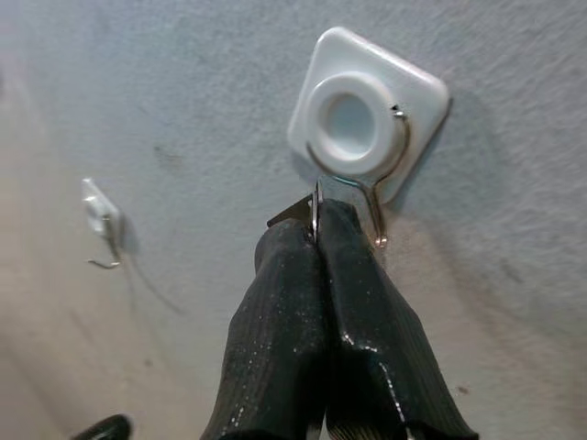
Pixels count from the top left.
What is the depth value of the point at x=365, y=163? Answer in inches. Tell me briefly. The depth of the point at x=365, y=163 is 4.5 in.
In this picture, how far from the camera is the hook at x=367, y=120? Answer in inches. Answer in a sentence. The distance between the camera and the hook at x=367, y=120 comes out to 4.3 in.
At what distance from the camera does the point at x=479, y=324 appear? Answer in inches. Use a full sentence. Seen from the camera, the point at x=479, y=324 lies at a depth of 4.8 in.
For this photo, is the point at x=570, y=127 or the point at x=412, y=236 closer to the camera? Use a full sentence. Comparing the point at x=570, y=127 and the point at x=412, y=236, the smaller distance from the camera belongs to the point at x=570, y=127.
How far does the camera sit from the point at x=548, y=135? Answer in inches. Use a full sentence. Seen from the camera, the point at x=548, y=135 lies at a depth of 3.6 in.
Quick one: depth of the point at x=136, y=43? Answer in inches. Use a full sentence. Relative to the camera, the point at x=136, y=43 sits at a depth of 6.8 in.
